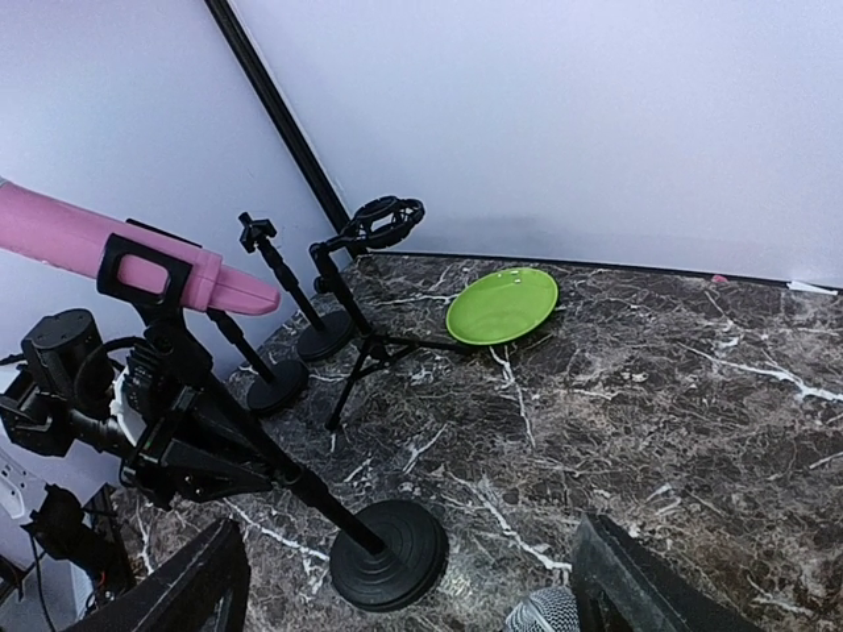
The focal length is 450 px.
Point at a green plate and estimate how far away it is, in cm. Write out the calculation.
Pixel: (507, 303)
Endpoints: (448, 329), (555, 284)
Size in pixels = √((555 - 448)² + (329 - 284)²) = 116 px
Physical size ≈ 14.9 cm
Distance = focal length × physical size / size in pixels = 450 × 14.9 / 116 = 57.8 cm
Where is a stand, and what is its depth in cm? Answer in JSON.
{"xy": [329, 335], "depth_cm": 70.7}
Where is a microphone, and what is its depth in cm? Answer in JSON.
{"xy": [50, 231], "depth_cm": 16.7}
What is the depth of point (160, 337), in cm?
21.5
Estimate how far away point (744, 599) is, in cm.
20.8
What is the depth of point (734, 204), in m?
0.409
